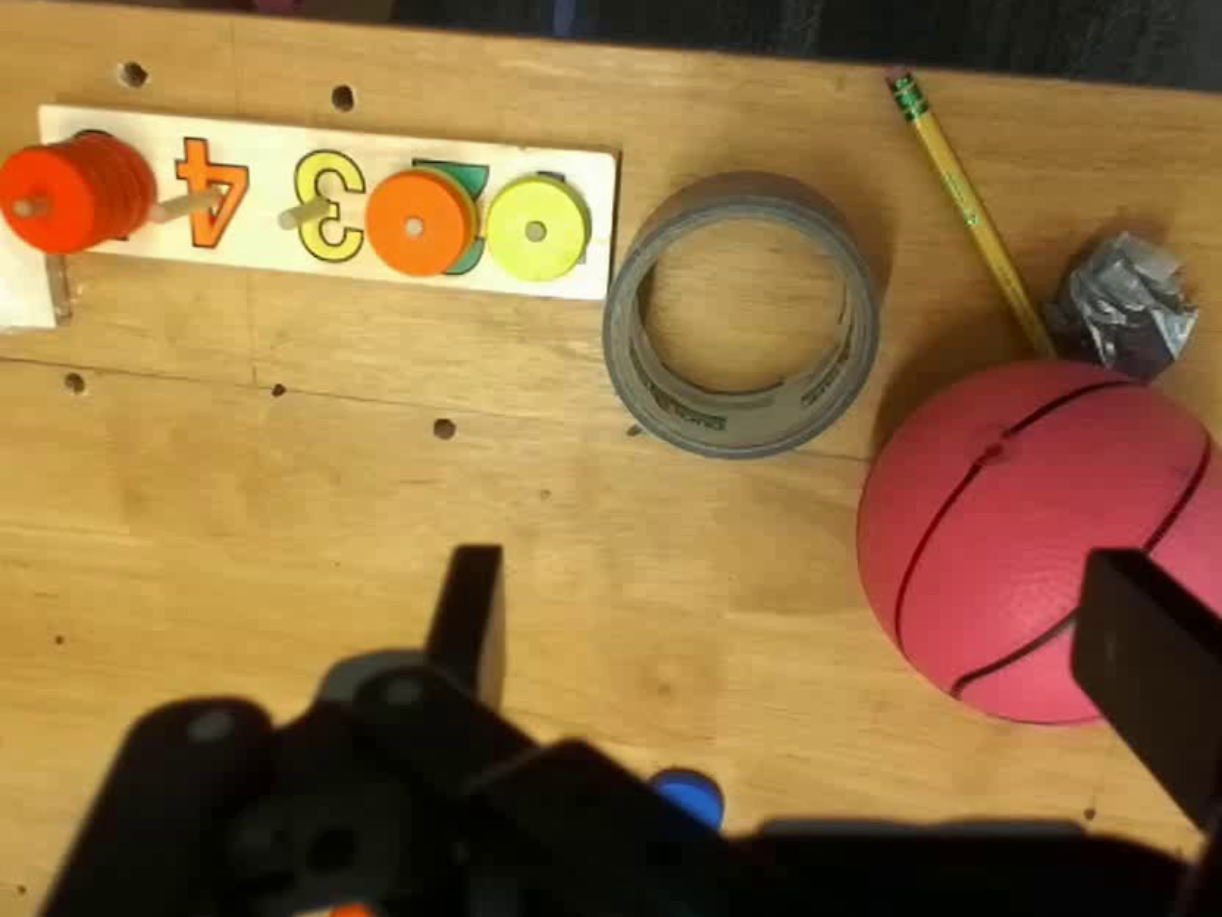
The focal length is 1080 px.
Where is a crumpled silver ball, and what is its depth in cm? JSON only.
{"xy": [1125, 307], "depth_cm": 36.2}
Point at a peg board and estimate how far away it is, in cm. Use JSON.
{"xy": [315, 210], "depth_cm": 40.1}
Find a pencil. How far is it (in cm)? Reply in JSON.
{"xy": [975, 218], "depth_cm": 37.1}
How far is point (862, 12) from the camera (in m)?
1.222
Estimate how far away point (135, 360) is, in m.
0.444
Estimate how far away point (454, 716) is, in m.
0.111
